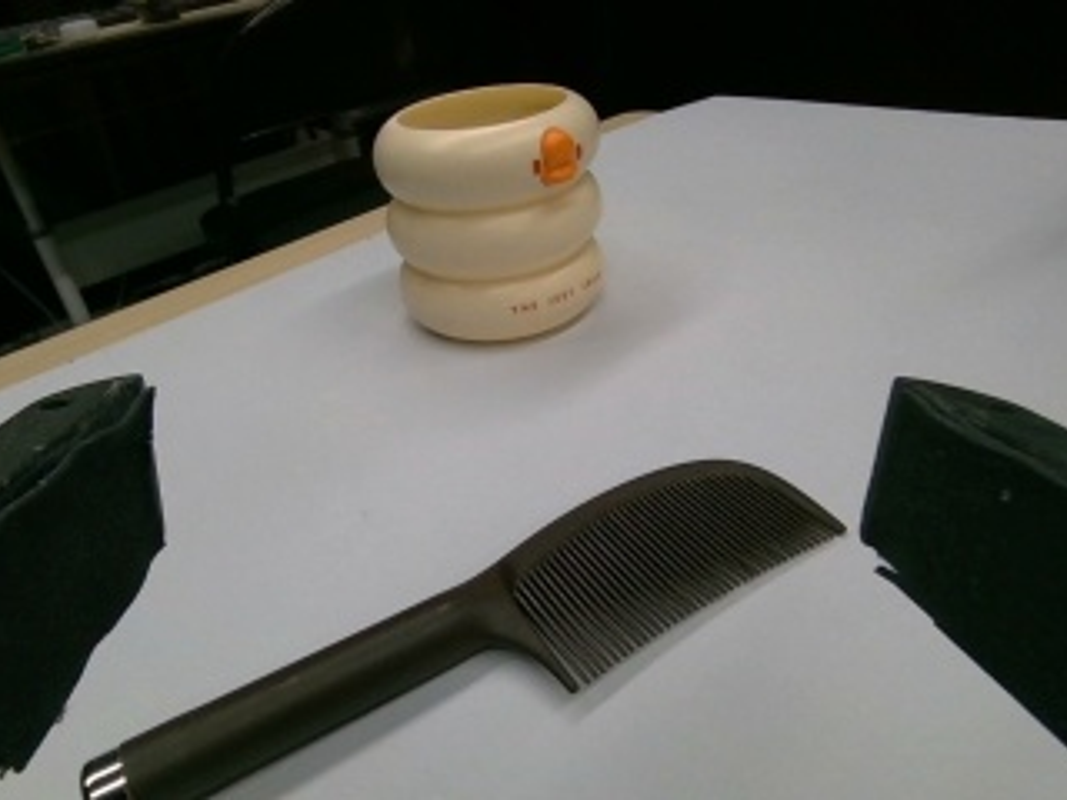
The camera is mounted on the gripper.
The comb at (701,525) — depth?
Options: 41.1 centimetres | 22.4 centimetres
22.4 centimetres
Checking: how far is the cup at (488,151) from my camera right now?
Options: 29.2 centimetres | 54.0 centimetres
29.2 centimetres
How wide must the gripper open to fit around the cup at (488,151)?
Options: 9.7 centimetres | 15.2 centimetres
9.7 centimetres
